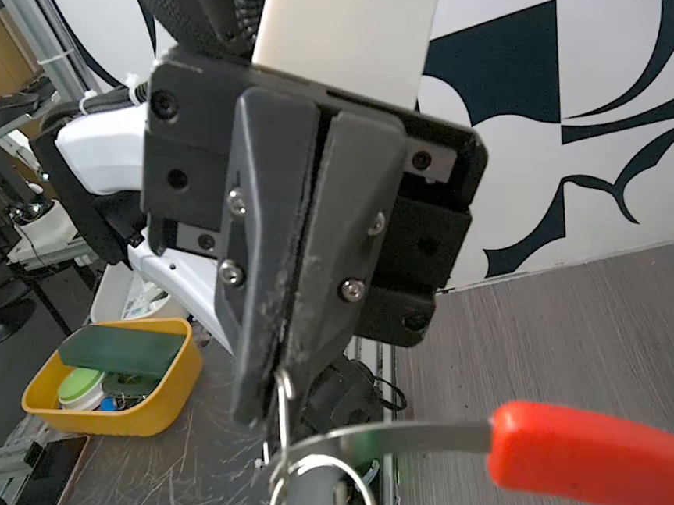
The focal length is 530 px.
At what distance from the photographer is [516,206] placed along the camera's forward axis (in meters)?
0.726

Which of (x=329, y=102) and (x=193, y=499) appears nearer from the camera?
(x=329, y=102)

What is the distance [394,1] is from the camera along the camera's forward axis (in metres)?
0.143

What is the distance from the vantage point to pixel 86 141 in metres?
0.425

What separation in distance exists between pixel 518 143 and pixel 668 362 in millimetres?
301

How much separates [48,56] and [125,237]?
28.4cm

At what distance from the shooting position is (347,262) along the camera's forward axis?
125mm

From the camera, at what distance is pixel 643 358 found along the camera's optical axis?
0.543 metres

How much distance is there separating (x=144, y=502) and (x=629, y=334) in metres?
0.585

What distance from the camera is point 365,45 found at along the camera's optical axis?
5.86 inches

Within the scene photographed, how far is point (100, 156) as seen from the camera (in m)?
0.421

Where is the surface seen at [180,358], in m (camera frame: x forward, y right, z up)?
(0.690, -0.206, -0.134)

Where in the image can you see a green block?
[117, 350]

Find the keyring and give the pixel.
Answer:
(426, 435)

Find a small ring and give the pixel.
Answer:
[283, 392]

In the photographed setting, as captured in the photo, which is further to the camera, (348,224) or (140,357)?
(140,357)

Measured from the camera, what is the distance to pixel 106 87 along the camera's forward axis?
66.6 cm

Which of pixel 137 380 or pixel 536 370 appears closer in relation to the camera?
pixel 536 370

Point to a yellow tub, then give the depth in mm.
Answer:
(117, 417), 654 mm

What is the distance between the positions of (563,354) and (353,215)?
0.529 meters

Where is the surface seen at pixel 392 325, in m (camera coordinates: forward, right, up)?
(0.174, 0.018, -0.024)
